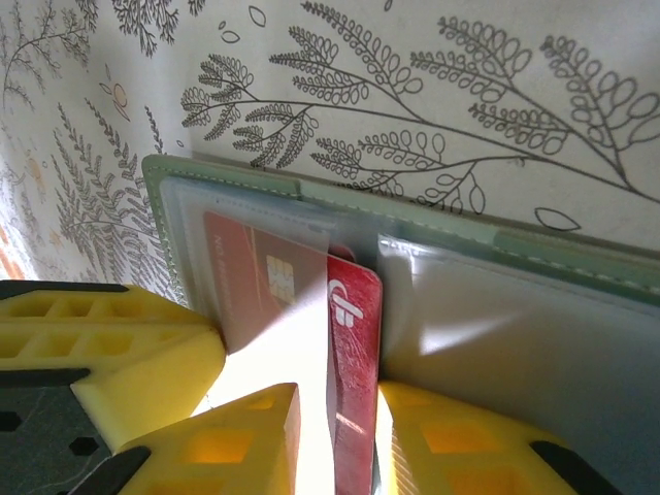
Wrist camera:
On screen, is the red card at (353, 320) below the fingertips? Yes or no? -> no
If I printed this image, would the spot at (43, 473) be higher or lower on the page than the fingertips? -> lower
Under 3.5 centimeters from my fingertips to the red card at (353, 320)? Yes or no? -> yes
